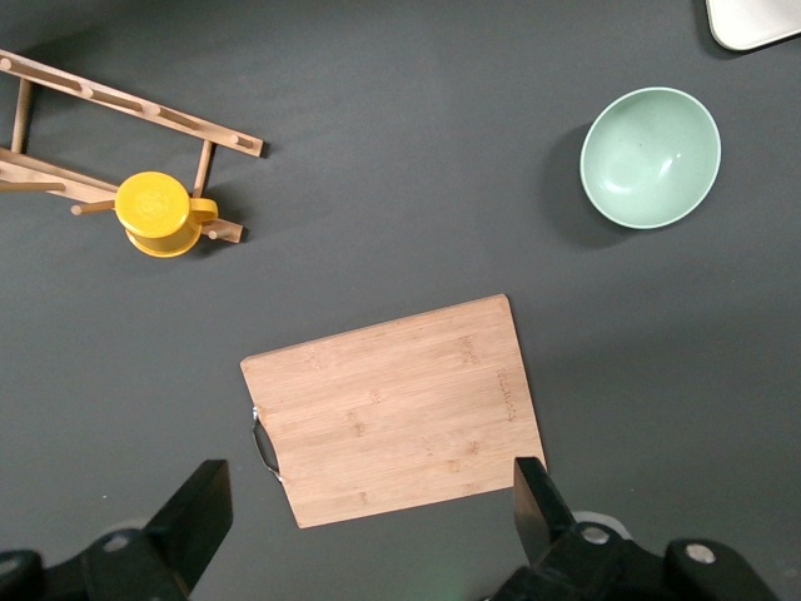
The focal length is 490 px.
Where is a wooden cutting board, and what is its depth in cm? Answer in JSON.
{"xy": [402, 413], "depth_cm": 59.1}
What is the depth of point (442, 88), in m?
0.524
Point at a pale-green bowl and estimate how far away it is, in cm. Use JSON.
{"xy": [652, 147], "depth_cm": 51.1}
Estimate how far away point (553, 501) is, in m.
0.120
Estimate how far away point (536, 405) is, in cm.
59.0
